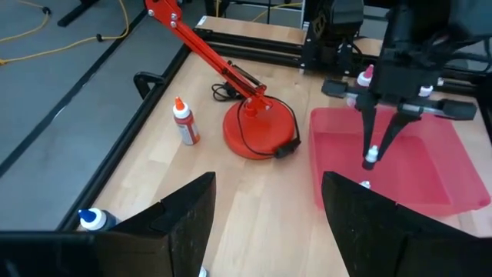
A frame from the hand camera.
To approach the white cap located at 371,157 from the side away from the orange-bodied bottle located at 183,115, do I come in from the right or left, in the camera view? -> right
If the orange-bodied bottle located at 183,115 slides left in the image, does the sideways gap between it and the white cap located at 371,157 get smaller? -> no
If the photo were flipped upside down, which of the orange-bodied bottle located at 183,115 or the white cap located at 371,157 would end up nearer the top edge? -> the white cap
